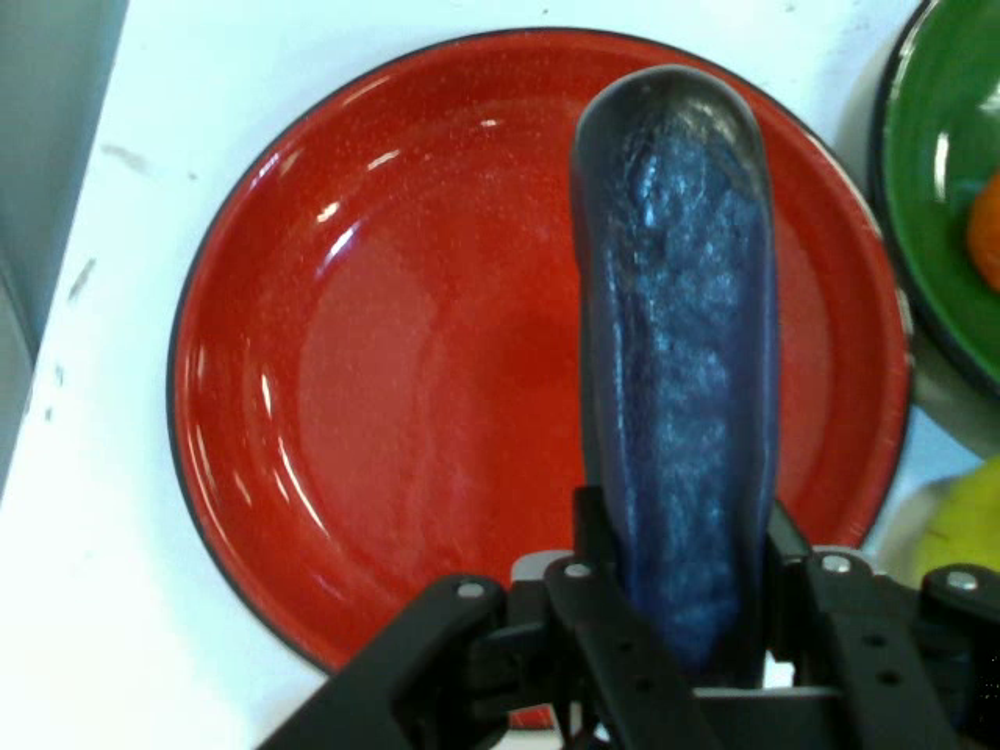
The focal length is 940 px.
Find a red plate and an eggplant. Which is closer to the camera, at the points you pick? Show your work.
Red plate: pixel (391, 361), depth ≈ 34.6 cm
Eggplant: pixel (680, 361), depth ≈ 15.3 cm
Depths: 15.3 < 34.6
Closer: eggplant
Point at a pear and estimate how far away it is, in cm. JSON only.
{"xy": [963, 525], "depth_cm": 27.2}
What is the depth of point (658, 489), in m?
0.155
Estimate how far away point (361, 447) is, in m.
0.339
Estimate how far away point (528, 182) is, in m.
0.357
